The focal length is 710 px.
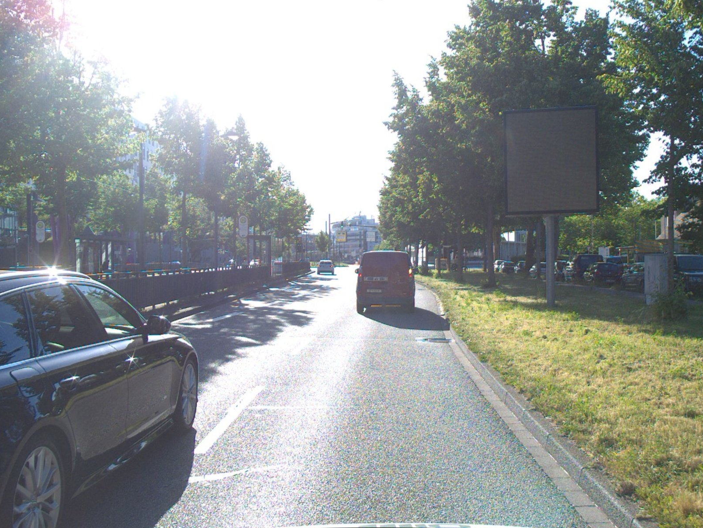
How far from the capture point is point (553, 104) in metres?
21.1

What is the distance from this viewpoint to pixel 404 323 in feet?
59.4

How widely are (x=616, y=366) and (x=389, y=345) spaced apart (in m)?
5.31

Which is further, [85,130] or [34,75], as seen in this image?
[85,130]

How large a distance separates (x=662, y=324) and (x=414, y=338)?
499cm

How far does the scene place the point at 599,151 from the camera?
2285 cm

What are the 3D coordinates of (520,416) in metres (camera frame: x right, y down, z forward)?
(1.76, 1.51, 7.32)

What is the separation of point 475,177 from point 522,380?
26.7m

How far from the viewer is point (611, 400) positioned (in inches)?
277

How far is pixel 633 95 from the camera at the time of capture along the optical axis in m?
14.7

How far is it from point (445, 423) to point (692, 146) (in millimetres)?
10434

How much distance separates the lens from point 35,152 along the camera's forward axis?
532 inches

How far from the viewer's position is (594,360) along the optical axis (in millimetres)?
9262

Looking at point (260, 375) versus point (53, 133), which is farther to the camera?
point (53, 133)

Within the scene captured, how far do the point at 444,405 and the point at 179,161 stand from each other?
57.4ft

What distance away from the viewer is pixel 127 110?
15926mm

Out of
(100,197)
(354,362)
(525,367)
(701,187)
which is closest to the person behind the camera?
(525,367)

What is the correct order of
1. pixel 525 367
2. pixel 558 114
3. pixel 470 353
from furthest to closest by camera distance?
pixel 558 114
pixel 470 353
pixel 525 367

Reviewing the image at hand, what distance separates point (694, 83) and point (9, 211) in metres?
31.2

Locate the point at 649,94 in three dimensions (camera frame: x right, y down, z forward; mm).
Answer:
(6212, -3357, 14543)

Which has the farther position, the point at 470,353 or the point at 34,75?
the point at 34,75

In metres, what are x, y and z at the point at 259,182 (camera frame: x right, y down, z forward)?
(-4.58, -3.83, 35.34)

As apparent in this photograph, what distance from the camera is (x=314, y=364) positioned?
1091 centimetres
